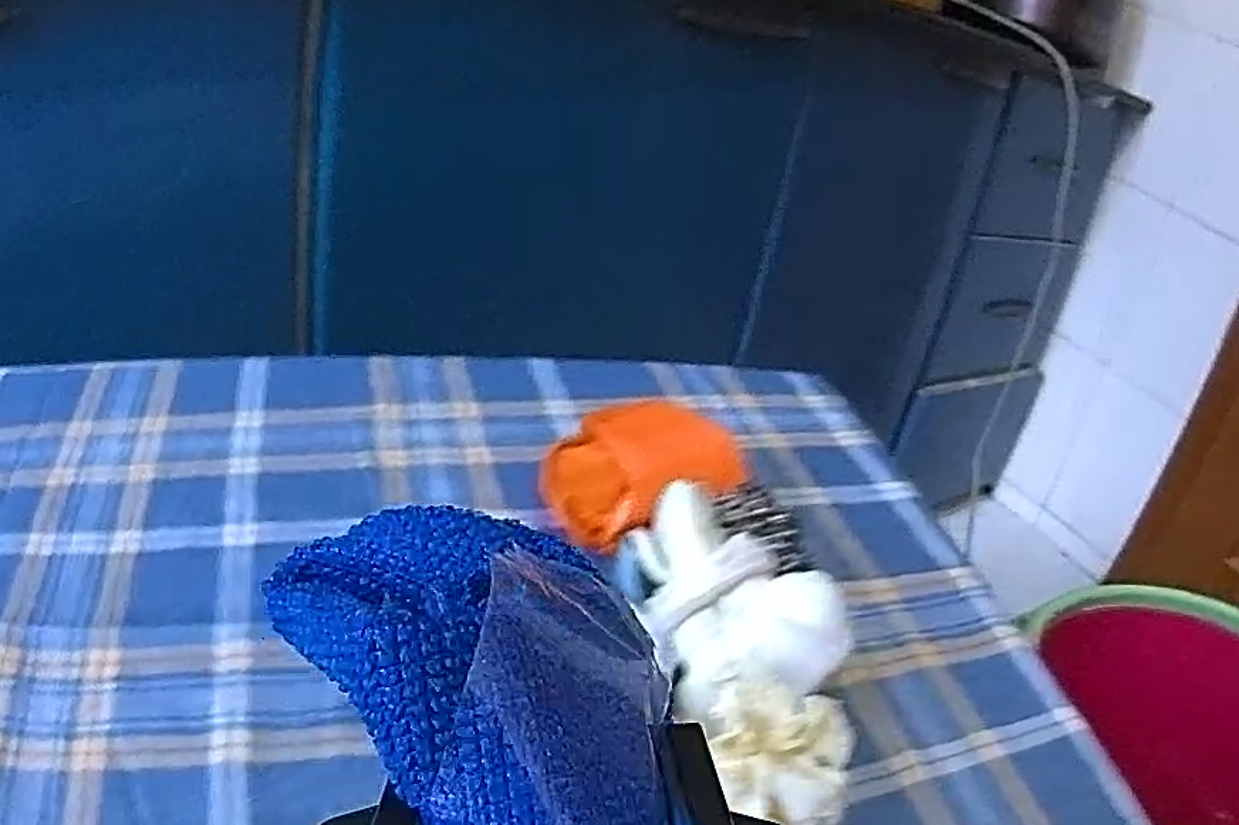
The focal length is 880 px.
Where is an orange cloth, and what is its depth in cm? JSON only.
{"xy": [610, 473], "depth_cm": 34.8}
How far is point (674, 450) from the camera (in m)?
0.347
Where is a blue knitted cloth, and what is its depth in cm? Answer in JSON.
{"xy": [507, 690], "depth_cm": 9.2}
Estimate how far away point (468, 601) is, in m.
0.097
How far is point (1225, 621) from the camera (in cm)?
41.2
